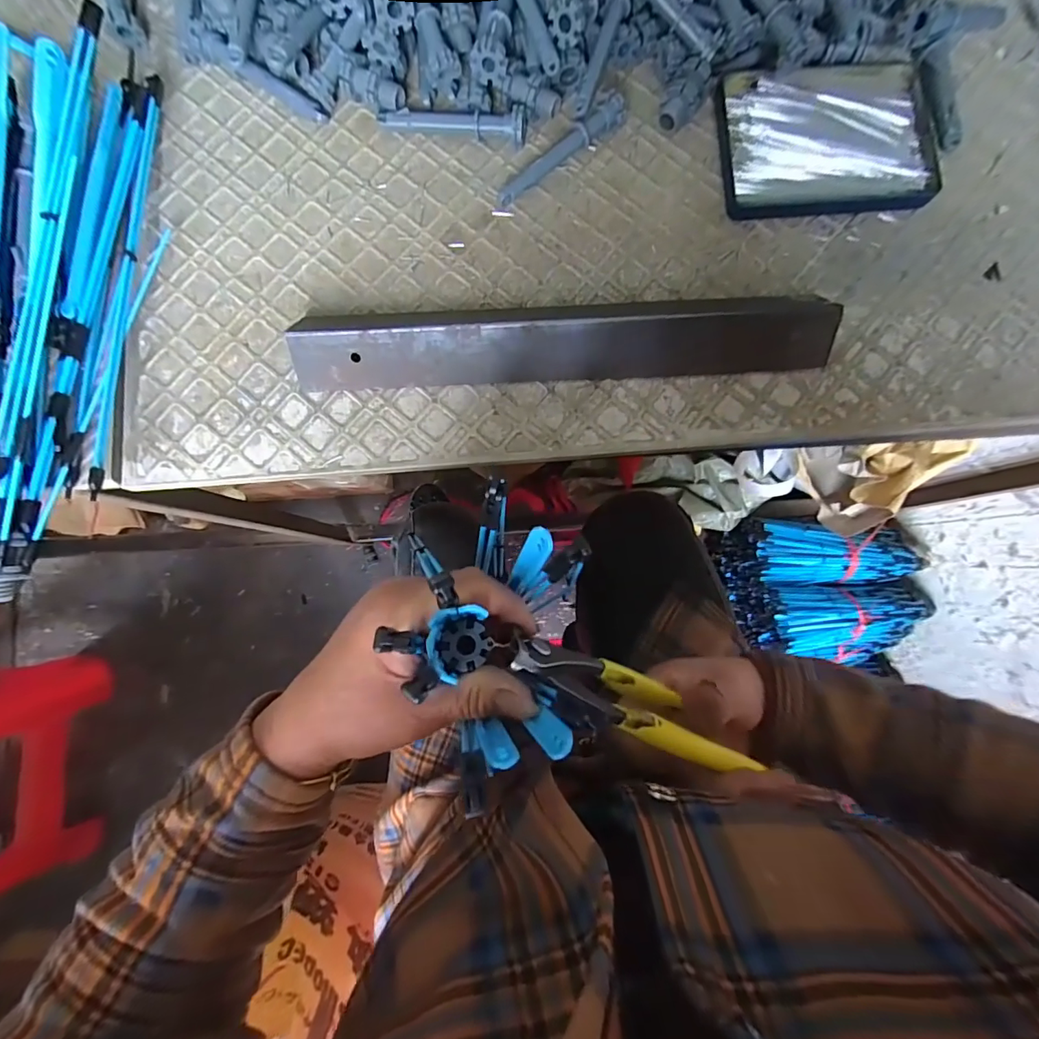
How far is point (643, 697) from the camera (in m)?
0.226
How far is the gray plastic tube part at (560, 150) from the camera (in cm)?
29.7
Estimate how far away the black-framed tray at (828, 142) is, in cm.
29.9
